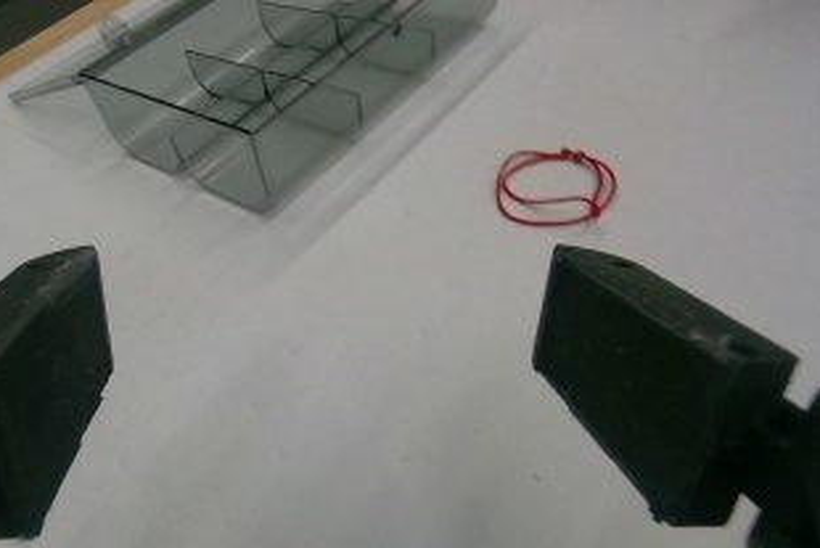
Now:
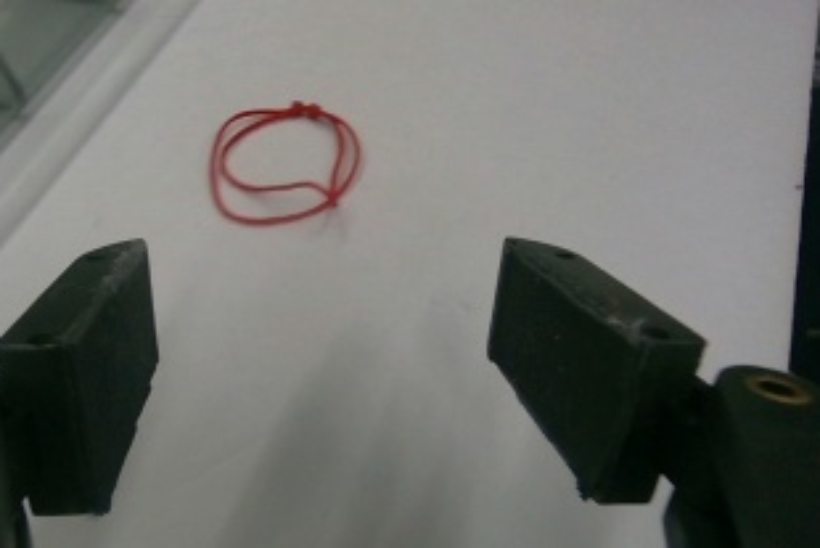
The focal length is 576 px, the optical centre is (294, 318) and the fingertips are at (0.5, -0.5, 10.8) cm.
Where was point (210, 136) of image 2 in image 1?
[495, 165]
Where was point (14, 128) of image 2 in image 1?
[346, 148]
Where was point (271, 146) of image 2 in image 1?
[543, 175]
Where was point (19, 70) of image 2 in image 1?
[365, 108]
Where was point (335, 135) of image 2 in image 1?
[595, 172]
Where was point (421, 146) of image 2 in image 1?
[669, 184]
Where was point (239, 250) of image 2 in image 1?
[517, 240]
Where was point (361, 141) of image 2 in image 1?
[616, 177]
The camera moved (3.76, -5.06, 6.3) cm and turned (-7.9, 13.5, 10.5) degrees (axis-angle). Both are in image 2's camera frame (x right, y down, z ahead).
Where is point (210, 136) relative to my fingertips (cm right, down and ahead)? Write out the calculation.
Match in image 1: (495, 165)
Lens distortion: small
With the camera's turn undone = (495, 165) rotated by (7.9, -13.5, -10.5) degrees = (321, 63)
Shift in x = 321 - 210 = 111 px
Pixels from centre = 321 - 294 = 27 px
Depth = (focal length * move right - pixels from centre * move ahead) / shift = (576 * 3.76 - 27 * 6.3) / 111 = (2165.76 - 170.1) / 111 = 1995.66 / 111 = 18.0 cm
Right of the camera = (x - centre x) * depth / focal length = (210 - 294) * 18.0 / 576 = -2.6 cm
Down from the camera = (y - centre y) * depth / focal length = (136 - 318) * 18.0 / 576 = -5.7 cm
From the fingertips = (right, down, depth) - fingertips = (-2.6, -5.7, 18.0) - (0.5, -0.5, 10.8) = (-3.1, -5.2, 7.2) cm
Between the fingers? no
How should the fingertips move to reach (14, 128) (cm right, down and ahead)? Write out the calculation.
Match in image 1: (346, 148)
Lens distortion: small
With the camera's turn undone = (346, 148) rotated by (7.9, -13.5, -10.5) degrees = (167, 60)
Shift in x = 167 - 14 = 153 px
Pixels from centre = 167 - 294 = -127 px
Depth = (focal length * move right - pixels from centre * move ahead) / shift = (576 * 3.76 - (-127) * 6.3) / 153 = (2165.76 - (-800.1)) / 153 = 2965.86 / 153 = 19.4 cm
Right of the camera = (x - centre x) * depth / focal length = (14 - 294) * 19.4 / 576 = -9.4 cm
Down from the camera = (y - centre y) * depth / focal length = (128 - 318) * 19.4 / 576 = -6.4 cm
From the fingertips = (right, down, depth) - fingertips = (-9.4, -6.4, 19.4) - (0.5, -0.5, 10.8) = (-9.9, -5.9, 8.6) cm
Between the fingers? no
